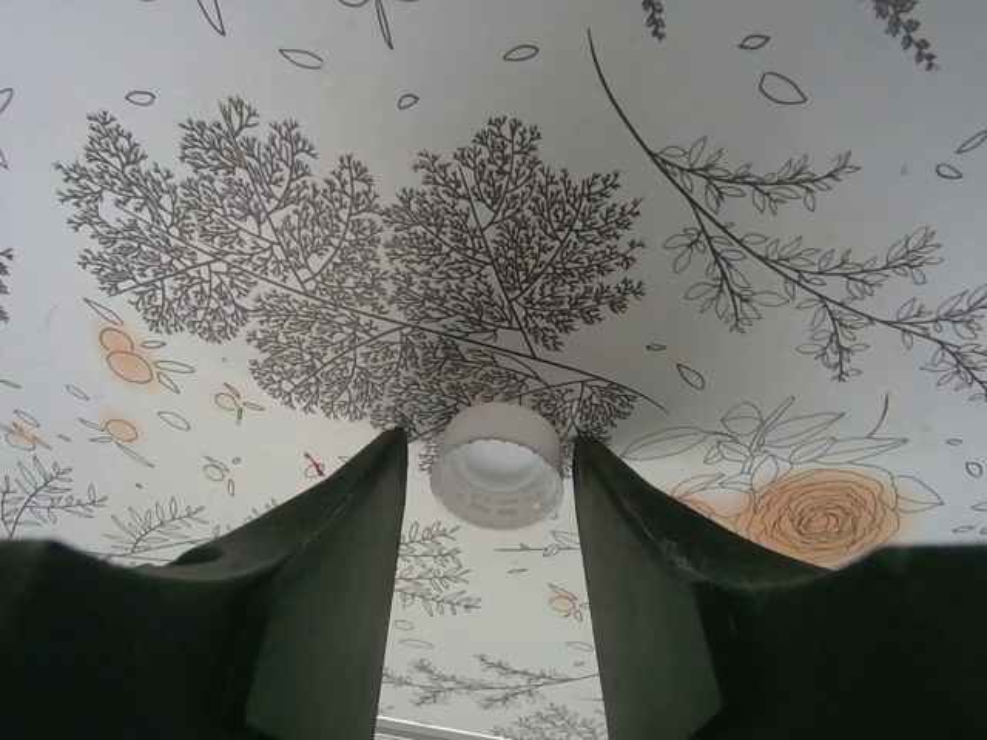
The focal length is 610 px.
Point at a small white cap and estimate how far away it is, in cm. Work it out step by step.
Location: (498, 466)
Endpoints: (434, 465), (560, 465)
Span in pixels = 560 − 434 = 126 px
Physical span ≈ 3.0 cm
Distance = focal length × physical span ÷ span in pixels = 610 × 3.0 ÷ 126 = 14.5 cm
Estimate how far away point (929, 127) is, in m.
0.101
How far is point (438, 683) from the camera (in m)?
0.223
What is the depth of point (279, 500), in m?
0.173
